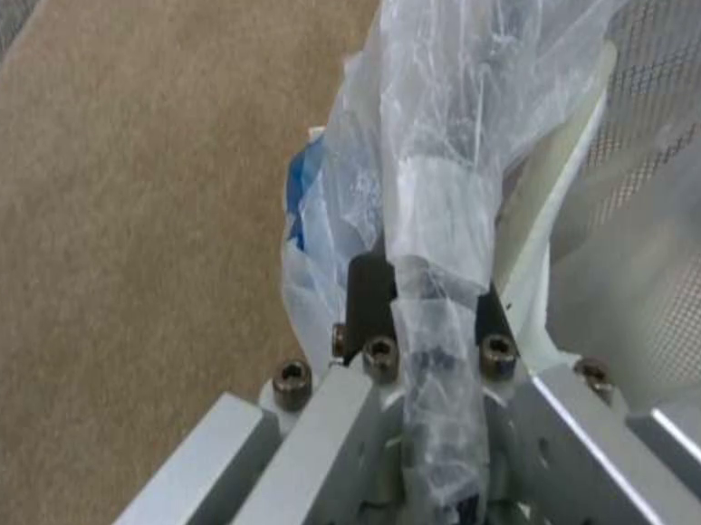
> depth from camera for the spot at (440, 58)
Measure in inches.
Roughly 4.4 inches.
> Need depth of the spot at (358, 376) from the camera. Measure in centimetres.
Roughly 8.9 centimetres.
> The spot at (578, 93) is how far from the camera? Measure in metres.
Roughly 0.126 metres.
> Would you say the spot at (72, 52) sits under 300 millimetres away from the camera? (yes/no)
No.
